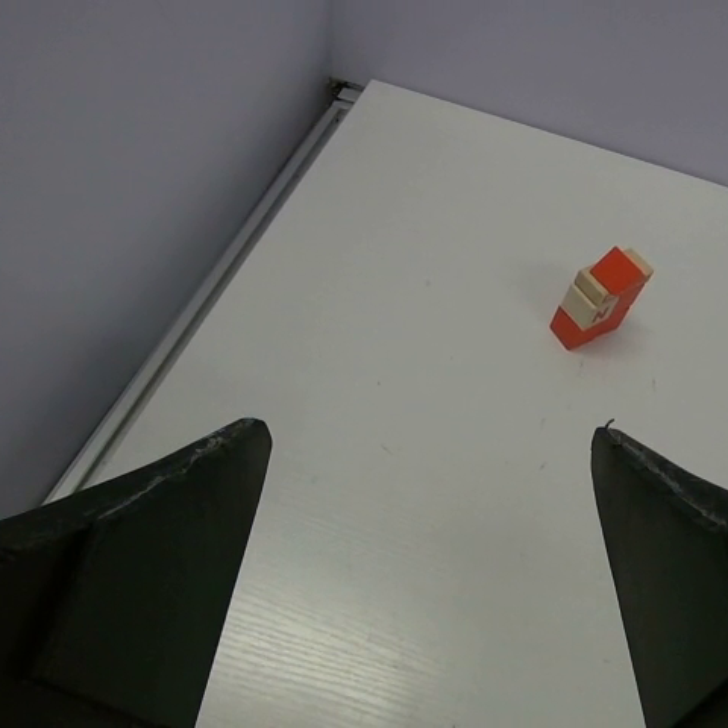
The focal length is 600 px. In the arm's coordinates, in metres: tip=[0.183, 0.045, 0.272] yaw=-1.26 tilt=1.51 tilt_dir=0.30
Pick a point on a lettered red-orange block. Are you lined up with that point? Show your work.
Lettered red-orange block: pixel (599, 296)
Where the gripper would land if lowered vertically: (370, 646)
Error right in the image: about 0.149 m
Error up in the image: about 0.239 m
Image right, in the arm's axes = (cos(yaw), sin(yaw)) = (cos(-1.26), sin(-1.26)) = (0.306, -0.952)
Image up, in the arm's axes = (-sin(yaw), cos(yaw)) = (0.952, 0.306)
Move = error right * image right + error up * image up = 0.149 * (0.306, -0.952) + 0.239 * (0.952, 0.306) = (0.273, -0.069) m
Target = tip + move = (0.183, 0.045) + (0.273, -0.069) = (0.456, -0.024) m
Length of the move = sqrt(0.273^2 + (-0.069)^2) = 0.282 m
Lined up (within 0.02 m)? 0.282 >= 0.02, so no
